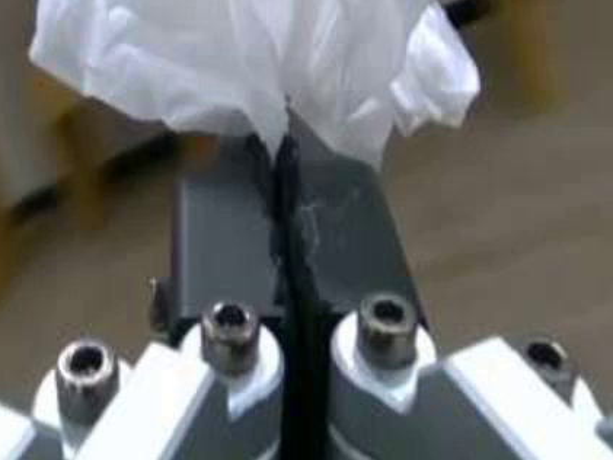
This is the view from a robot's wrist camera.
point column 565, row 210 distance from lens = 112.1 cm.
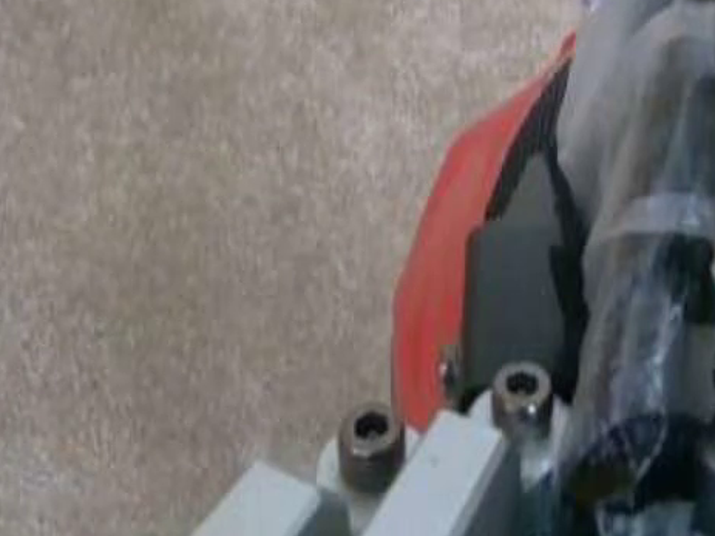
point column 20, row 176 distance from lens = 46.4 cm.
